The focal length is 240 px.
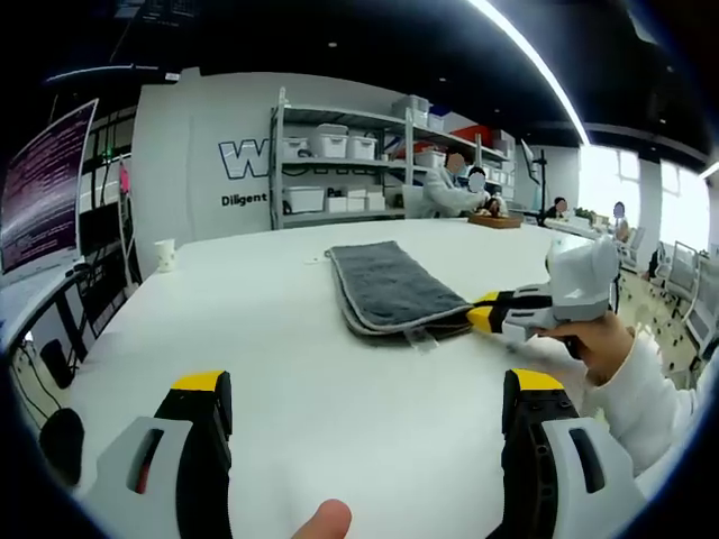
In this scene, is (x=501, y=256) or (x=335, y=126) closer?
(x=501, y=256)

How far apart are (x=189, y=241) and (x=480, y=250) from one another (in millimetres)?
2681

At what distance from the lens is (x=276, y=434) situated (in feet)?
0.47

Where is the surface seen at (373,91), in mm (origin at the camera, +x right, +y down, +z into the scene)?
(140, -2563, 2731)

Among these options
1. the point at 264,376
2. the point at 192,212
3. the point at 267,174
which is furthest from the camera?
the point at 267,174

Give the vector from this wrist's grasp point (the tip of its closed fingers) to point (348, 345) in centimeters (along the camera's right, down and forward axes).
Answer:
(-1.5, 3.7, 14.2)

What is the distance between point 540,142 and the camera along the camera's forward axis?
416.7cm

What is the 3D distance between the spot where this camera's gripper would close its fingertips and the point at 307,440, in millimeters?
90

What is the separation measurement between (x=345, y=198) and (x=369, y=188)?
1.970ft

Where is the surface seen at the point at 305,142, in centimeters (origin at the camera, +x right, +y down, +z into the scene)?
(-58.7, -127.3, 208.8)

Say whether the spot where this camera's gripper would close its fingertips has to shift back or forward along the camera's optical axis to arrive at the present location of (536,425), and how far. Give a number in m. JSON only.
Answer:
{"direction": "back", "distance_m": 0.071}

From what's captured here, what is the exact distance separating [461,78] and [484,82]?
0.39 metres

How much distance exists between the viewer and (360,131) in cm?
281.2

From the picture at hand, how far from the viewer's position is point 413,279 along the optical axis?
397 mm

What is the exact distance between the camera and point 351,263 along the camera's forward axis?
0.47 m

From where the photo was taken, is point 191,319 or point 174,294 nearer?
point 191,319

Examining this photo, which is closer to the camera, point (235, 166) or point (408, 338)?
point (408, 338)

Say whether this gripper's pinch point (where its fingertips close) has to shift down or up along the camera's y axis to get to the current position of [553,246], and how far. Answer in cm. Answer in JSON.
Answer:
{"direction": "up", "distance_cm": 7.3}

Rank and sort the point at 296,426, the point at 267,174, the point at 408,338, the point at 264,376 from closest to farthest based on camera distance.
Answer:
the point at 296,426 < the point at 264,376 < the point at 408,338 < the point at 267,174

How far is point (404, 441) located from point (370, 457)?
29 millimetres

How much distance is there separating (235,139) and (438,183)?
219.9 cm

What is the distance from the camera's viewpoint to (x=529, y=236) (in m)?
1.07

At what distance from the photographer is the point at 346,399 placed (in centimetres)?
18.8

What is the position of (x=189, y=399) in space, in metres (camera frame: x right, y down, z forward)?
(-0.071, 0.053, 0.067)

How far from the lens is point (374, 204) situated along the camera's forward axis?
2.84m

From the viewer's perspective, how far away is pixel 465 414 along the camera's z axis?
16.0 centimetres

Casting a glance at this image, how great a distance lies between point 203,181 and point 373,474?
281.2cm
